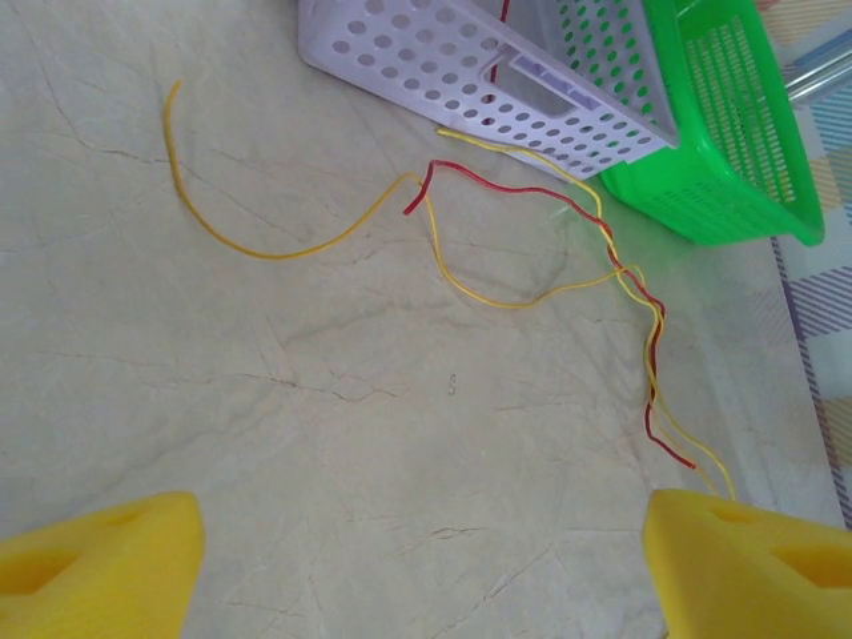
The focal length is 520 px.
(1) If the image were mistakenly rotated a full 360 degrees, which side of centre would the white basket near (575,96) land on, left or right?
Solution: Right.
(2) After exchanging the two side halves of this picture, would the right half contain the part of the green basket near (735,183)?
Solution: No.
